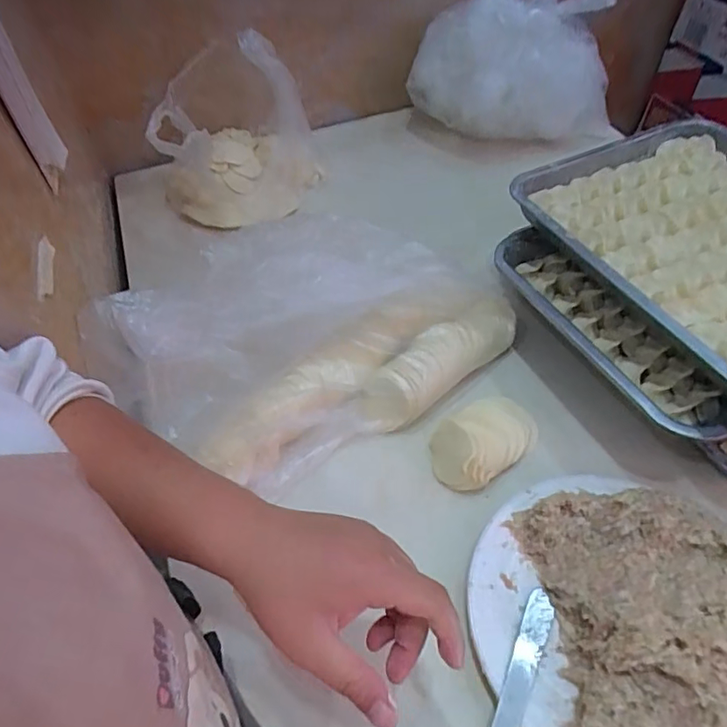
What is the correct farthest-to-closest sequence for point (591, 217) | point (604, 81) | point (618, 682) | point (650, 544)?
point (604, 81) > point (591, 217) > point (650, 544) > point (618, 682)

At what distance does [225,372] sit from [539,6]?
78.0 cm

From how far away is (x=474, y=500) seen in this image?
485 millimetres

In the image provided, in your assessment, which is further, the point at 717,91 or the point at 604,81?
the point at 717,91

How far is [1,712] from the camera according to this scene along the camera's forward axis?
0.159 m

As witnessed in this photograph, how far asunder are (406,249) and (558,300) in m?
0.177

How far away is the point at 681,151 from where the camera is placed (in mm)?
637

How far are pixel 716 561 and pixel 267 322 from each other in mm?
412

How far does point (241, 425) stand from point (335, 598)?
250mm

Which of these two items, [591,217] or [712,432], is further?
[591,217]

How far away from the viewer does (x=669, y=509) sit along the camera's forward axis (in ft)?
1.368

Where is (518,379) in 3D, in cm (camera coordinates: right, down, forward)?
(17.0, 1.8, 57.7)

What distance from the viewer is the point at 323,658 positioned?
261mm

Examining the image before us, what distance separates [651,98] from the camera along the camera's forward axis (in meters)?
1.179

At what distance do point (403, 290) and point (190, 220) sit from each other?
1.270 ft

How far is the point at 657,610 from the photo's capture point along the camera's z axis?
1.200ft

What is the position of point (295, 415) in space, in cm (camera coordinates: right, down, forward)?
(-6.4, 4.9, 49.6)

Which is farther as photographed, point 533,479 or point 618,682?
point 533,479

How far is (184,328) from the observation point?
0.476m

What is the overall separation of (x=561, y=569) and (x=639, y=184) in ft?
1.457

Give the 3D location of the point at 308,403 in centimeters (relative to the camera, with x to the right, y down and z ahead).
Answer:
(-5.2, 3.8, 49.9)

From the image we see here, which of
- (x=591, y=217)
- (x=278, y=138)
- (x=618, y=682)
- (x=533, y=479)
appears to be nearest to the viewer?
(x=618, y=682)

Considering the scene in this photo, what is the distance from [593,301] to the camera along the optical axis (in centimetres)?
55.4
